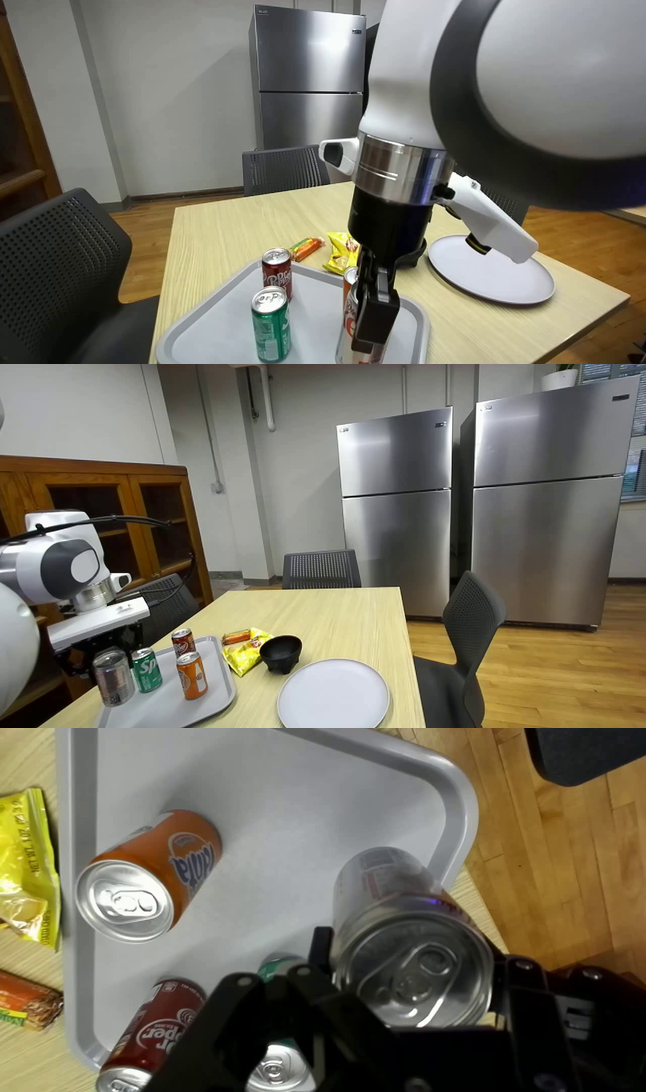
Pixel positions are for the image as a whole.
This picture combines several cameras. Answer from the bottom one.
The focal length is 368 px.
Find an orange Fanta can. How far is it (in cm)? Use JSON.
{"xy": [189, 846], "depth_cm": 24.4}
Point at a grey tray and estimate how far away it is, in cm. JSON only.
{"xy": [272, 824], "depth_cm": 29.3}
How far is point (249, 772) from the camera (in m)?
0.274
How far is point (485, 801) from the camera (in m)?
0.993
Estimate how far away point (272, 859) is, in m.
0.307
